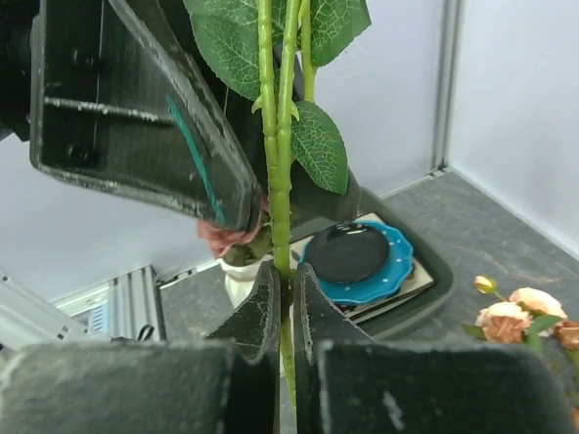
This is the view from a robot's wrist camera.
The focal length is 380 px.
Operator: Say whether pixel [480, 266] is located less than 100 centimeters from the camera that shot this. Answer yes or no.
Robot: Yes
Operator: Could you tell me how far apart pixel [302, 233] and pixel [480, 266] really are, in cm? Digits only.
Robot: 34.4
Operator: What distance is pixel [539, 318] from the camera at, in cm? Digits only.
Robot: 52.2
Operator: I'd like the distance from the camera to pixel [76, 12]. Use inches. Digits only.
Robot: 4.7
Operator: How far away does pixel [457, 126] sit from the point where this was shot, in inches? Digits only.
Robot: 33.6
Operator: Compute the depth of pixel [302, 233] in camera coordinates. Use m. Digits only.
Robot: 0.804
